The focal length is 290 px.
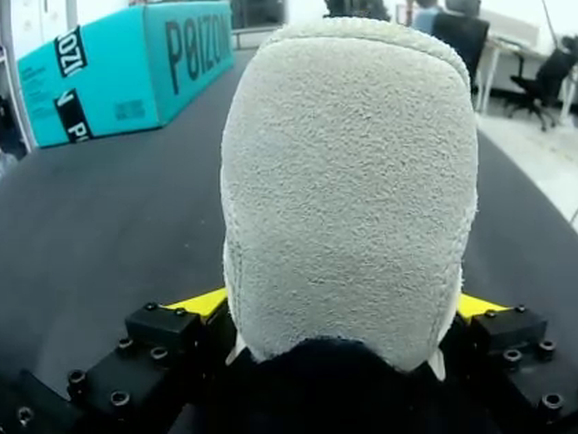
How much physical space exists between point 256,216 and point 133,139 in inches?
12.83

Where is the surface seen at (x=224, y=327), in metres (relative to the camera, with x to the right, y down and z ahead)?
(-0.023, 0.038, 0.094)

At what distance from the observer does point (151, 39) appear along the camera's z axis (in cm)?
26.8

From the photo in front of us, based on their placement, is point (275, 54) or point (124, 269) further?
point (124, 269)

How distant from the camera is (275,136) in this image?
2.36 inches

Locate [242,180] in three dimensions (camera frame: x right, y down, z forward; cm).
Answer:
(-1.1, -0.8, 6.4)

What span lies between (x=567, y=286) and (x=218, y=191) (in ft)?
0.832

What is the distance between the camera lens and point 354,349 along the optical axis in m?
0.065

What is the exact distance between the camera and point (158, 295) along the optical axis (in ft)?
0.478

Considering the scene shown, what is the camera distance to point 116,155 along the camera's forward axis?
11.26 inches

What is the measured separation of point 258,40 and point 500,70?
9.278 ft

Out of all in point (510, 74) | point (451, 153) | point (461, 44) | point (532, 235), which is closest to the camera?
point (451, 153)

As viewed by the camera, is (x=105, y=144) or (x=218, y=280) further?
(x=105, y=144)

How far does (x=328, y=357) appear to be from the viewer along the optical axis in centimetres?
6.5

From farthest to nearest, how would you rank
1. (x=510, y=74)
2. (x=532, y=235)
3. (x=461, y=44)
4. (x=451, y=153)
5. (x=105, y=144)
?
1. (x=510, y=74)
2. (x=461, y=44)
3. (x=105, y=144)
4. (x=532, y=235)
5. (x=451, y=153)

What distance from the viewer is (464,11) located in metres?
1.341

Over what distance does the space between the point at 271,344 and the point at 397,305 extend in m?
0.034

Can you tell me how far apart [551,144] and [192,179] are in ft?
9.633

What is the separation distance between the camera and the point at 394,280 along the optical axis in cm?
6.0

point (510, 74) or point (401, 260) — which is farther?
point (510, 74)

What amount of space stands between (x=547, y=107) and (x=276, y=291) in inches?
157.33

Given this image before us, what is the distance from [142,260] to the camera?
167 millimetres

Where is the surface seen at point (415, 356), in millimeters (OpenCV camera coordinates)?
(32, 39, 67)
